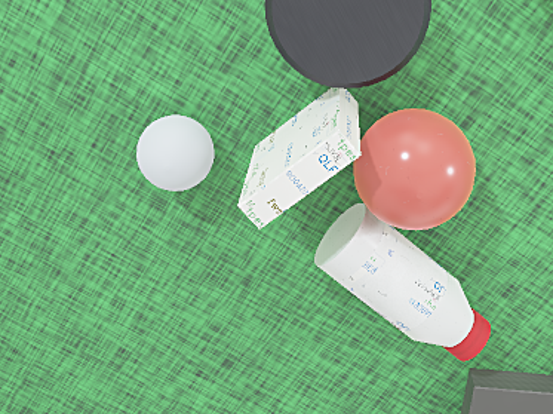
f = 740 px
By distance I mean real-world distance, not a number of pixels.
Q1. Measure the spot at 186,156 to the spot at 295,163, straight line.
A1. 3 inches

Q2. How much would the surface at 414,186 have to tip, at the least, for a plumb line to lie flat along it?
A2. 80°

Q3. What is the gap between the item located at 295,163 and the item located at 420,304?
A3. 2 inches

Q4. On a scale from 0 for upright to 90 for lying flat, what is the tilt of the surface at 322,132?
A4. 1°

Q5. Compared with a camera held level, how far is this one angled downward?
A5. 63°

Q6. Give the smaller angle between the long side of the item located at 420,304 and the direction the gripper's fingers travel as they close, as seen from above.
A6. 42°

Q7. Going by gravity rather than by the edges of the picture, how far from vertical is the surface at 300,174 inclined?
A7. 89°

